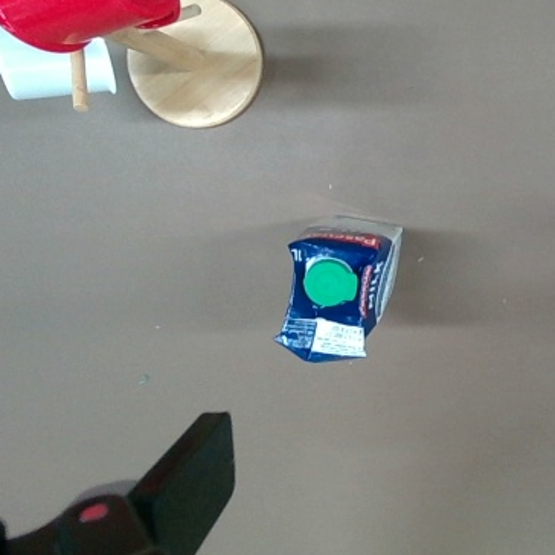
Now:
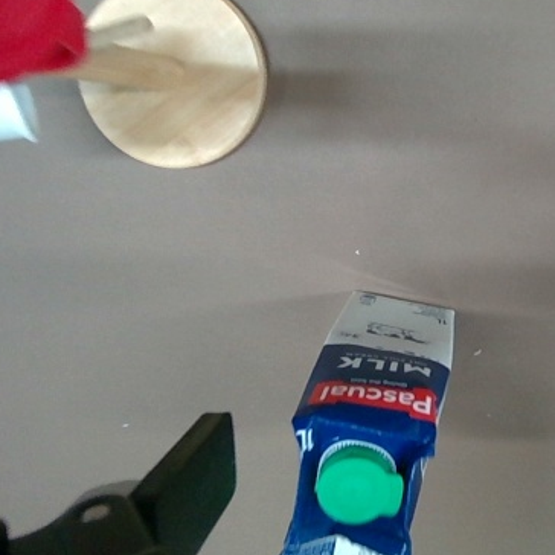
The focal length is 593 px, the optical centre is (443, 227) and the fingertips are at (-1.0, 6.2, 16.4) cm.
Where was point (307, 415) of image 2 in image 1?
[297, 242]
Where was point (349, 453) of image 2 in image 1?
[324, 262]
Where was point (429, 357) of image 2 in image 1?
[380, 235]
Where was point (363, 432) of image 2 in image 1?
[333, 253]
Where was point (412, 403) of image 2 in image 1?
[363, 240]
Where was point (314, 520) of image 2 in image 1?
[303, 304]
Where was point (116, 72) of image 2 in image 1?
[165, 49]
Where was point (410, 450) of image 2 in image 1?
[362, 262]
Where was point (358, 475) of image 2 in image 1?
[330, 273]
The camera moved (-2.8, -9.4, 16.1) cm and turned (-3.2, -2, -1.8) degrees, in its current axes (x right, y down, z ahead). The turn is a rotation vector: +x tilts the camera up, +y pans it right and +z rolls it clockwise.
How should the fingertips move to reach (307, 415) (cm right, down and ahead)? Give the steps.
Same point in image 1: (297, 242)
Lens distortion: small
Without the rotation = (297, 242) rotated by (3.2, 2, 1.8) degrees = (319, 205)
Disparity in y = 205 - 415 = -210 px
Pixels from centre = 205 - 227 = -22 px
Depth = (focal length · move down - pixels from centre · move ahead) / disparity = (593 · (-9.4) - (-22) · 16.1) / (-210) = (-5574.2 - (-354.2)) / (-210) = -5220 / (-210) = 24.9 cm
Right of the camera = (x - centre x) · depth / focal length = (307 - 443) · 24.9 / 593 = -5.7 cm
Down from the camera = (y - centre y) · depth / focal length = (415 - 227) · 24.9 / 593 = 7.9 cm
Offset = (right, down, depth) - fingertips = (-5.7, 7.9, 24.9) - (-1.0, 6.2, 16.4) = (-4.7, 1.7, 8.5) cm
Is that point where the fingertips would close? no
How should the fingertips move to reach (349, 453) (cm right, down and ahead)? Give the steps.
Same point in image 1: (324, 262)
Lens distortion: small
Without the rotation = (324, 262) rotated by (3.2, 2, 1.8) degrees = (345, 225)
Disparity in y = 225 - 453 = -228 px
Pixels from centre = 225 - 227 = -2 px
Depth = (focal length · move down - pixels from centre · move ahead) / disparity = (593 · (-9.4) - (-2) · 16.1) / (-228) = (-5574.2 - (-32.2)) / (-228) = -5542 / (-228) = 24.3 cm
Right of the camera = (x - centre x) · depth / focal length = (349 - 443) · 24.3 / 593 = -3.9 cm
Down from the camera = (y - centre y) · depth / focal length = (453 - 227) · 24.3 / 593 = 9.3 cm
Offset = (right, down, depth) - fingertips = (-3.9, 9.3, 24.3) - (-1.0, 6.2, 16.4) = (-2.9, 3.1, 7.9) cm
Is that point where the fingertips would close? no
